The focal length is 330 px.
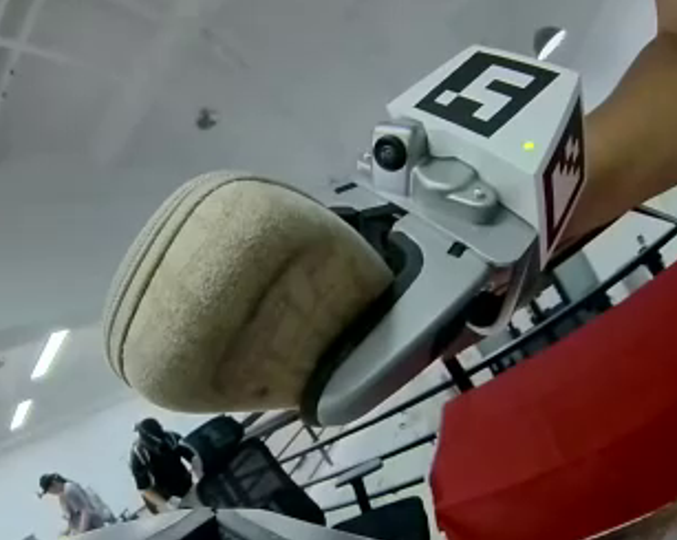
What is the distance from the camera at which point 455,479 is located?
86.2cm

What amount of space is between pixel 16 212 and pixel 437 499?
311.1cm

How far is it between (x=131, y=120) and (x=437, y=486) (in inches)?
139.31

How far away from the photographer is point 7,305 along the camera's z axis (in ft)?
4.606

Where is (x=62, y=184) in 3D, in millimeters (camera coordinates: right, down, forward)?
(-2379, -937, 2390)

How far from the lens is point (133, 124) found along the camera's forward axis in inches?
109.54

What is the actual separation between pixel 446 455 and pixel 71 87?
3.319m

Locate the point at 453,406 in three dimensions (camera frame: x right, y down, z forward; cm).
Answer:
(49.2, 52.8, 135.1)

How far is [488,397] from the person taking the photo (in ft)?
4.093

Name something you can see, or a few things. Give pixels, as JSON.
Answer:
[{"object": "pouch", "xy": [232, 296]}]

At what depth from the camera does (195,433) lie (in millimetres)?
1377

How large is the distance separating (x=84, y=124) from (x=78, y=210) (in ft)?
2.582

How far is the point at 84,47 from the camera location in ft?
6.261

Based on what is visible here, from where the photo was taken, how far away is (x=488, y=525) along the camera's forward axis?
714mm

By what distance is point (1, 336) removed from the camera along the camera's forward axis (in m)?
1.290
